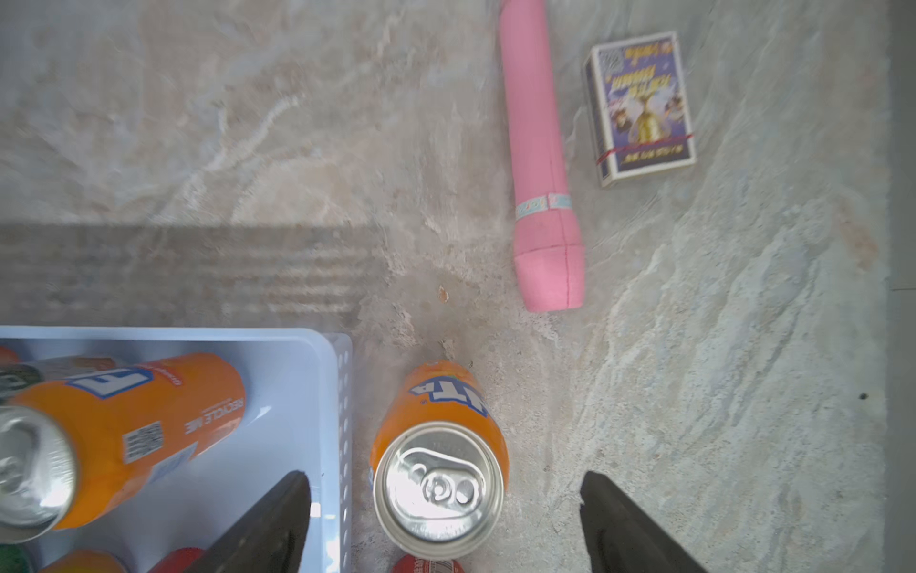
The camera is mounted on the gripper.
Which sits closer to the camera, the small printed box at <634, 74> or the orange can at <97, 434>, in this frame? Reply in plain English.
Between the small printed box at <634, 74> and the orange can at <97, 434>, the one that comes first in depth is the orange can.

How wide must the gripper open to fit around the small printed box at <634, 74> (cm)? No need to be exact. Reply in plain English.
The estimated width of the small printed box at <634, 74> is 6 cm.

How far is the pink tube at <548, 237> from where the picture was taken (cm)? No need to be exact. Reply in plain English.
The image puts the pink tube at <548, 237> at a depth of 20 cm.

